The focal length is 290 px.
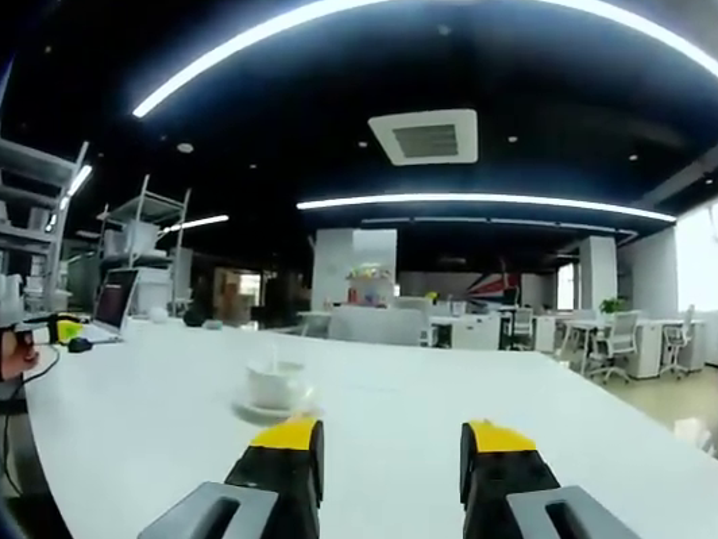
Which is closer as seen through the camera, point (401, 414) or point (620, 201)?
point (401, 414)

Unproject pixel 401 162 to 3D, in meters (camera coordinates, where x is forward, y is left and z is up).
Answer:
(2.978, -0.446, 1.185)

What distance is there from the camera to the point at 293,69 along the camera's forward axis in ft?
5.986

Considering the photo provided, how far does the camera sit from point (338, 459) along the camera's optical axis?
274mm

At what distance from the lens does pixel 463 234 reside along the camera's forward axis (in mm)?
5137

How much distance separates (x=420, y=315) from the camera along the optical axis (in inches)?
49.96

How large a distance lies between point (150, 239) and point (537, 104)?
3956mm

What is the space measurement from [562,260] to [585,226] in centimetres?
88.9

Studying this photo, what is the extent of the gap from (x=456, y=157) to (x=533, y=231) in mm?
3225

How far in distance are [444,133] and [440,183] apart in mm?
1322

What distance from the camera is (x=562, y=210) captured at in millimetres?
3818

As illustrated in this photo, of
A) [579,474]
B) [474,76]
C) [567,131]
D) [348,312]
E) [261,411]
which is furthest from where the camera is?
[567,131]

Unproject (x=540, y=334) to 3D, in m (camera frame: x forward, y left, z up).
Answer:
(4.534, -3.435, -1.203)

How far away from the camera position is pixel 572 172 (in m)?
2.626

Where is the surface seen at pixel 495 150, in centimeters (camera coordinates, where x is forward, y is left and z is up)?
(265.6, -144.4, 132.7)

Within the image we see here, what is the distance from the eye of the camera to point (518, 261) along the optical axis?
4.878m

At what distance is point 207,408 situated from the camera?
374 millimetres

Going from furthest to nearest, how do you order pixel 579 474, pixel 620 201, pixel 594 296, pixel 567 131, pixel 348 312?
pixel 594 296 > pixel 620 201 > pixel 567 131 > pixel 348 312 > pixel 579 474

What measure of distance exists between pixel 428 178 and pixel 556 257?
3395mm

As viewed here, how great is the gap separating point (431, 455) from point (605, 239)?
6.548 meters

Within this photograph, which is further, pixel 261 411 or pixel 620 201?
pixel 620 201

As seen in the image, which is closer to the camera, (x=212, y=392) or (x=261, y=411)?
(x=261, y=411)

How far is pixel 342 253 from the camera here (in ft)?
18.399
